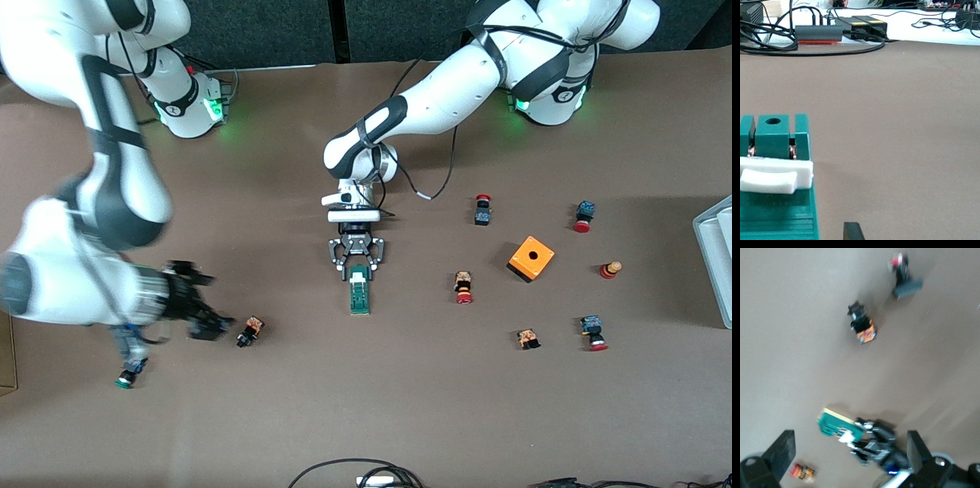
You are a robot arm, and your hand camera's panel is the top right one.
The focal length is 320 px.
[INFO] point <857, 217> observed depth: 19 centimetres
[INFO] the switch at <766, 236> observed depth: 12 centimetres
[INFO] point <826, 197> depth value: 20 centimetres
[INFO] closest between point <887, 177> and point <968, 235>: point <968, 235>
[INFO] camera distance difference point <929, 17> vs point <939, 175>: 86 centimetres
